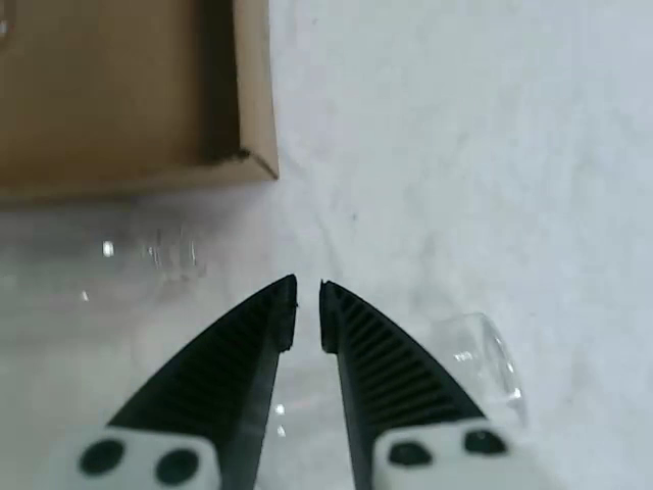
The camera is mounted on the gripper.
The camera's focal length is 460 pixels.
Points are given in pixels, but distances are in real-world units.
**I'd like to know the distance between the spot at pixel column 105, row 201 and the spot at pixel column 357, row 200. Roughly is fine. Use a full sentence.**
The spot at pixel column 105, row 201 and the spot at pixel column 357, row 200 sit about 11 centimeters from each other.

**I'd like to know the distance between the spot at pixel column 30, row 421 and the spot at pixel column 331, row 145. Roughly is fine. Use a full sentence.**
The spot at pixel column 30, row 421 and the spot at pixel column 331, row 145 sit about 17 centimeters from each other.

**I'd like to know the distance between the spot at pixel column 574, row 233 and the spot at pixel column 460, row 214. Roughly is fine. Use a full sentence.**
The spot at pixel column 574, row 233 and the spot at pixel column 460, row 214 sit about 5 centimeters from each other.

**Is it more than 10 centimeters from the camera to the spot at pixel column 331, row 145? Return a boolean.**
true

